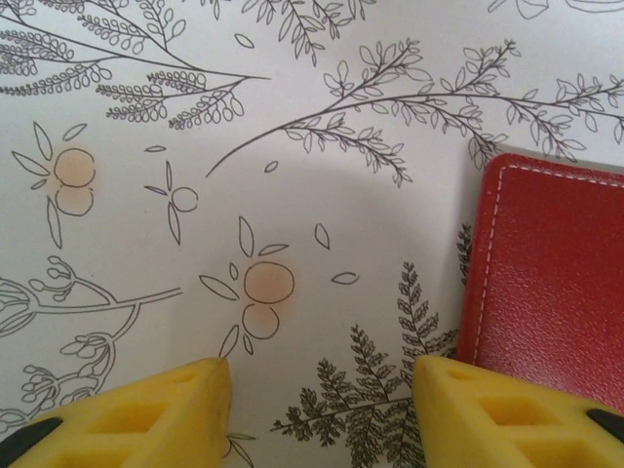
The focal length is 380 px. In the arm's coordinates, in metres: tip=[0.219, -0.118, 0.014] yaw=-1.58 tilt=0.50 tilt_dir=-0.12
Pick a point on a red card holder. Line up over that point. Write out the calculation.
Red card holder: pixel (542, 317)
Going straight down, the gripper lands at: (321, 369)
Gap right in the picture ≈ 0.054 m
Gap up in the picture ≈ 0.012 m
Picture right, in the arm's axes = (cos(yaw), sin(yaw)) = (cos(-1.58), sin(-1.58)) = (-0.009, -1.000)
Picture up, in the arm's axes = (-sin(yaw), cos(yaw)) = (1.000, -0.009)
Move = gap right × picture right + gap up × picture up = 0.054 × (-0.009, -1.000) + 0.012 × (1.000, -0.009) = (0.012, -0.054) m
Target = tip + move = (0.219, -0.118) + (0.012, -0.054) = (0.231, -0.172) m
Distance to move = √(0.012² + (-0.054)²) = 0.055 m
Already lined up (within 0.02 m)? 0.055 ≥ 0.02, so no
